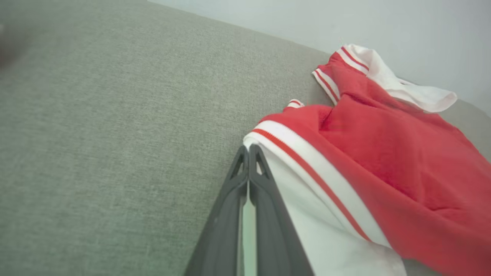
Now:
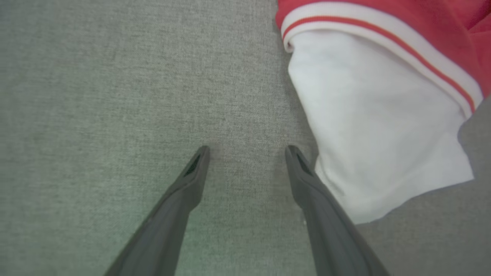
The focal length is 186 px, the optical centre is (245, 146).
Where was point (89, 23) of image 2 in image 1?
[51, 254]
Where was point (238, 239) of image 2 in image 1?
out of view
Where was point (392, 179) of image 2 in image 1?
out of view
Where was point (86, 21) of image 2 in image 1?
[49, 250]
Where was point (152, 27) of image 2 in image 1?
[116, 261]
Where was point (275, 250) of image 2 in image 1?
out of view
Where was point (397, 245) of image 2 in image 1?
out of view
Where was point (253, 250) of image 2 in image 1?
out of view
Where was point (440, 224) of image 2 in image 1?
out of view
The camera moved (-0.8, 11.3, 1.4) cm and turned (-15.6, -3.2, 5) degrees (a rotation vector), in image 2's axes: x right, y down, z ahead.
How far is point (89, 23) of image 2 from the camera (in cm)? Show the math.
Match in image 1: (51, 254)
Lens distortion: too large to triangulate
Estimated depth ~ 10.3 cm
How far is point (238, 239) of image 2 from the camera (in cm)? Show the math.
Match in image 1: out of view, so can't triangulate
Estimated depth ~ 10.5 cm
